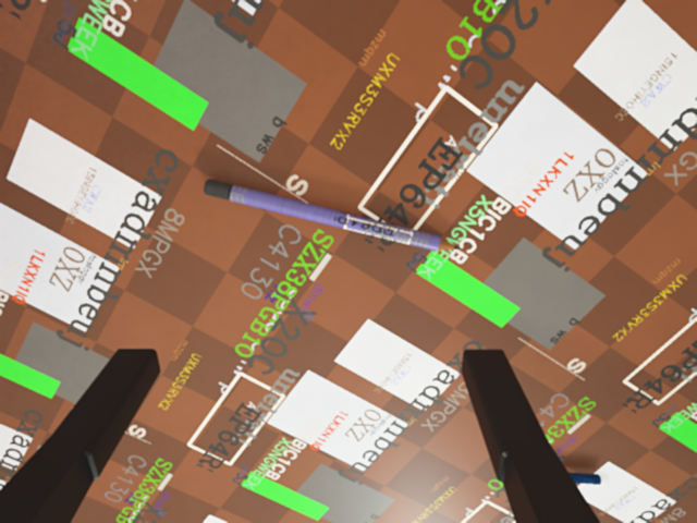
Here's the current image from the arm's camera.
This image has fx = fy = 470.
> closer one? the pen located at (325, 216) / the bolt located at (586, 478)
[a] the bolt [b] the pen
[b]
> closer one? the spot at pixel (540, 27) / the spot at pixel (657, 459)
[a] the spot at pixel (540, 27) [b] the spot at pixel (657, 459)
[a]
> closer one? the spot at pixel (211, 352) / the spot at pixel (133, 187)
[a] the spot at pixel (133, 187) [b] the spot at pixel (211, 352)
[a]
> Between the pen located at (325, 216) and the spot at pixel (516, 332), how far is it?
[a] 11.7 cm [b] 19.0 cm
[a]
